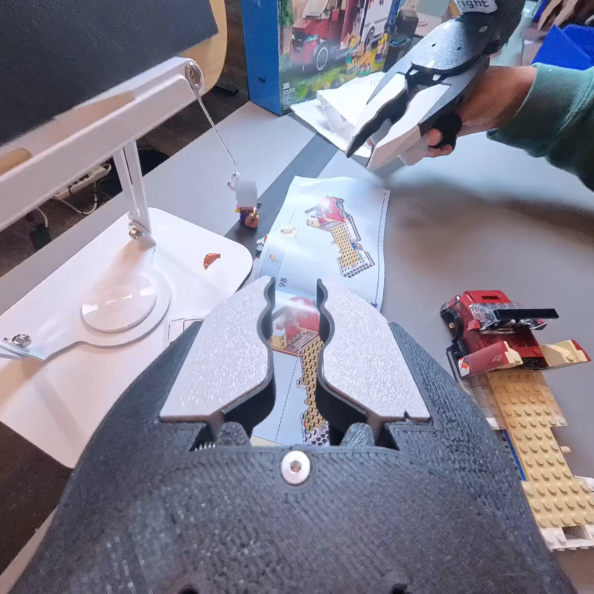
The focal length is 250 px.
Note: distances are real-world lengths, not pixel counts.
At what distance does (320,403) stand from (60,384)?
0.767 feet

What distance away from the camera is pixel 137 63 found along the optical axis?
12.4 centimetres

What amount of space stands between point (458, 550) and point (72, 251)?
0.36 metres

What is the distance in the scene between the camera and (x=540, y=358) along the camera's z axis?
7.65 inches

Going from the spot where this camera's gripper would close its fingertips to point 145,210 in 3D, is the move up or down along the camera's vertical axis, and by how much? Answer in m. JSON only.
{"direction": "up", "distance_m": 0.069}

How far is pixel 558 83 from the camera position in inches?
9.63

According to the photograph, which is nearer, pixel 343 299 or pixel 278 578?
pixel 278 578

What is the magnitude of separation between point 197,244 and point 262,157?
0.18 metres

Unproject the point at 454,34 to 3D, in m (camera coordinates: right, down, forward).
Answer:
(0.150, -0.250, 0.237)

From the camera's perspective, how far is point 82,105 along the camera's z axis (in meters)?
0.11

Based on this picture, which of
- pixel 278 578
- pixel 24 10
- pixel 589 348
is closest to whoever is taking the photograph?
pixel 278 578

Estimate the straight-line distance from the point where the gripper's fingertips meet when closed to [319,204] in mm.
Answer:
211

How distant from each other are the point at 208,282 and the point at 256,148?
24.0 cm

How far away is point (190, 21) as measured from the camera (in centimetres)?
14.2

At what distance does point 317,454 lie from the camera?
0.170 ft

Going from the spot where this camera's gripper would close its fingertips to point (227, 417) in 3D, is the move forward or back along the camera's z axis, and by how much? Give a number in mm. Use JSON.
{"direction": "back", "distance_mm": 80}

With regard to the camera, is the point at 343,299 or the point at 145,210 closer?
the point at 343,299

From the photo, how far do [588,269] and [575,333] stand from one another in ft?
0.33

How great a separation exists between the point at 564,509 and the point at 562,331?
6.53 inches

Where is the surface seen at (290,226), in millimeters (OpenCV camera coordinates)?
(-8, -84, 296)

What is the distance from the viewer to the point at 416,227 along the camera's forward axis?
1.027ft

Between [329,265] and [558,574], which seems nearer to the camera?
[558,574]

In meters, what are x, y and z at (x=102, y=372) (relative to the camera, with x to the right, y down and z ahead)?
(-0.160, 0.063, 0.205)

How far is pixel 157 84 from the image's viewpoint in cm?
12.1

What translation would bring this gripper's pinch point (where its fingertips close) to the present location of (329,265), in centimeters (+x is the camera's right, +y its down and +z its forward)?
(3.6, -2.5, 13.0)

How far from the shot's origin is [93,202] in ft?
4.25

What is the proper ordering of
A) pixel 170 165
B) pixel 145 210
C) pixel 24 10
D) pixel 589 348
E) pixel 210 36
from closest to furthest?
pixel 24 10 → pixel 210 36 → pixel 145 210 → pixel 589 348 → pixel 170 165
